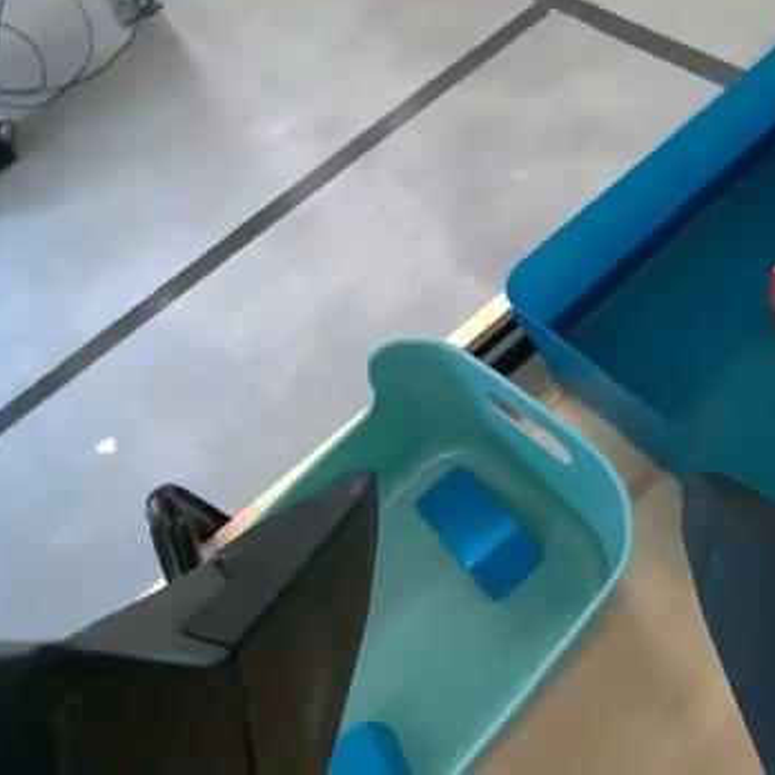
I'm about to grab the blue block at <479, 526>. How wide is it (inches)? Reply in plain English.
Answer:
The estimated width of the blue block at <479, 526> is 1.2 inches.
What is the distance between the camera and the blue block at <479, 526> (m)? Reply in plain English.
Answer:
The blue block at <479, 526> appears at a camera distance of 0.322 meters.
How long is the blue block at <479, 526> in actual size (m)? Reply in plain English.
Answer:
The actual length of the blue block at <479, 526> is close to 0.061 meters.
